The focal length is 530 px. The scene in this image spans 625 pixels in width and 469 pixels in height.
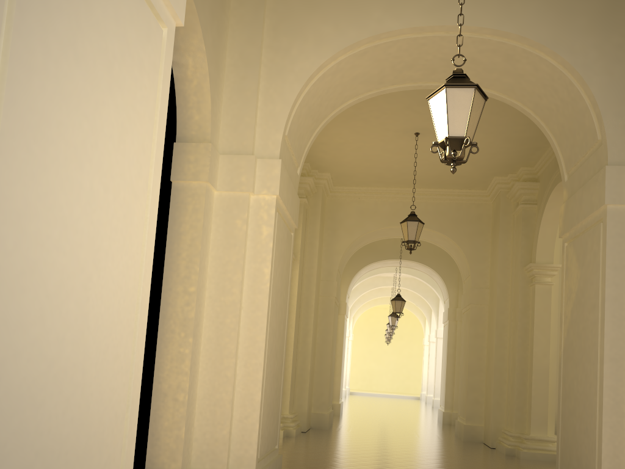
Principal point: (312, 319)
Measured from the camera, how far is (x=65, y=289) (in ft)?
7.13

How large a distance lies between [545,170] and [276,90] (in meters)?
7.92

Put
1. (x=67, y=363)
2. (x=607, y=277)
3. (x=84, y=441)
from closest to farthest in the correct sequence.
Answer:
1. (x=67, y=363)
2. (x=84, y=441)
3. (x=607, y=277)

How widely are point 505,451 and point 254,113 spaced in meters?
9.16

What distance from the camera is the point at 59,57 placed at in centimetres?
205

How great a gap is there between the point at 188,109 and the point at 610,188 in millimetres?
4642

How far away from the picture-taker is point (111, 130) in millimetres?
2459

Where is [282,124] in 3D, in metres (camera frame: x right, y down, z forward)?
(-0.35, -2.27, 6.24)

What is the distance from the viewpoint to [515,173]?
1283 centimetres

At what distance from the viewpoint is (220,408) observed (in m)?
5.91

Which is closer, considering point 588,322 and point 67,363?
point 67,363

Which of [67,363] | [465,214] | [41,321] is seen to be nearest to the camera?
[41,321]

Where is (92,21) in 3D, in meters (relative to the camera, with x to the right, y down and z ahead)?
(-0.93, -1.26, 2.26)

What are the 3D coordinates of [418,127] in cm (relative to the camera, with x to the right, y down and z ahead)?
(214, -389, 1080)

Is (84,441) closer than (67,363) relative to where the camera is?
No

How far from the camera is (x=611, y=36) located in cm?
587

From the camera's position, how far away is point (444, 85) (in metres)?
4.25

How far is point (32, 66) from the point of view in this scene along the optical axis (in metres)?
1.90

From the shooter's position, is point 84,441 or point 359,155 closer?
point 84,441

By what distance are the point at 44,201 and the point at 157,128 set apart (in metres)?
1.12

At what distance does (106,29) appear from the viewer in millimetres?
2369

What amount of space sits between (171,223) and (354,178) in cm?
890

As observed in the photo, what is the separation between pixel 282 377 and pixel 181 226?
2520 millimetres
